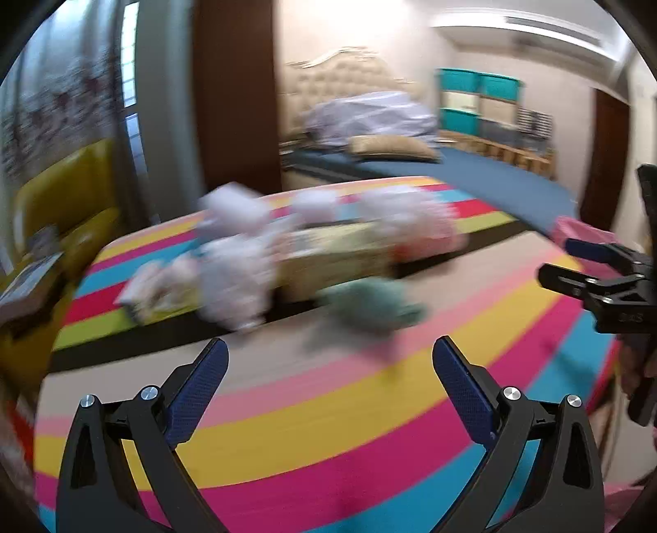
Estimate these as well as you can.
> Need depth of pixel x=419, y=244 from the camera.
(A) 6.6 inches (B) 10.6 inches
B
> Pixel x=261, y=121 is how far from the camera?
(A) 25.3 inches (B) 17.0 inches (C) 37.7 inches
A
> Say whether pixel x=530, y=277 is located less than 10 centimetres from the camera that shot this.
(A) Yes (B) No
B
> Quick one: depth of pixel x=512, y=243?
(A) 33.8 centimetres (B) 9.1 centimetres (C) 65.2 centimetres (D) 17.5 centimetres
A
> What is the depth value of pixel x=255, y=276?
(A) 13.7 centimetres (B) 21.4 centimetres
B
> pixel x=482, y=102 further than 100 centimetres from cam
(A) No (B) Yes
B
